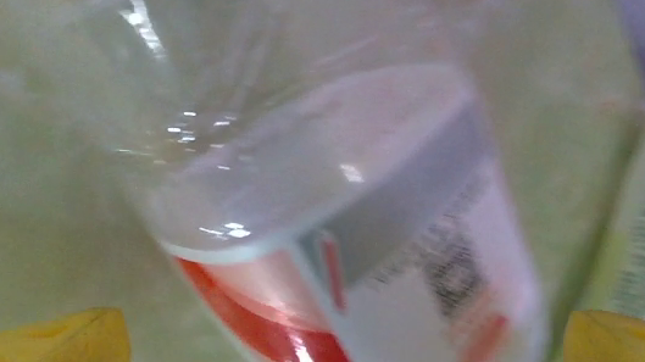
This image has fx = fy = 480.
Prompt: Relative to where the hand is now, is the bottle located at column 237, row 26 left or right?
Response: Left for the bottle located at column 237, row 26.

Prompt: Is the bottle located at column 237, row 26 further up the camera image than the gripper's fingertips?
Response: Yes.

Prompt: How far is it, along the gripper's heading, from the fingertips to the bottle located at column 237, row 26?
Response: Estimated 5.0 centimeters.

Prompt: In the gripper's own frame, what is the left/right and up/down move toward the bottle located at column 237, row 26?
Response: Move 2.7 centimeters left and 4.2 centimeters up.

